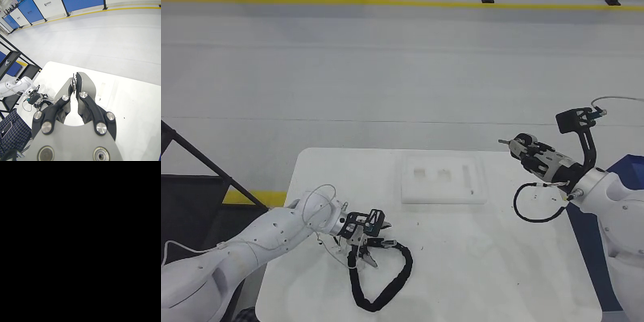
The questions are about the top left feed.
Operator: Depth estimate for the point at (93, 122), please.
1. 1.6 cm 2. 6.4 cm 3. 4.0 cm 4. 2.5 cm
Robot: 2
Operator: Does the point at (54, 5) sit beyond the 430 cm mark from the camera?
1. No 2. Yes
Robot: 1
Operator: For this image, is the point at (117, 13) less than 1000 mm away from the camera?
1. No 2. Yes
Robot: 1
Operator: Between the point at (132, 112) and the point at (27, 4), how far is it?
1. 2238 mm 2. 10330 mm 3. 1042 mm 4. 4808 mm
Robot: 4
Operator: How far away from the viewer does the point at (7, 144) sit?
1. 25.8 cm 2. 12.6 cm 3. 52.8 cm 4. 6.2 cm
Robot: 3
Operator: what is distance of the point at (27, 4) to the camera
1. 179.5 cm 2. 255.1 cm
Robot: 2
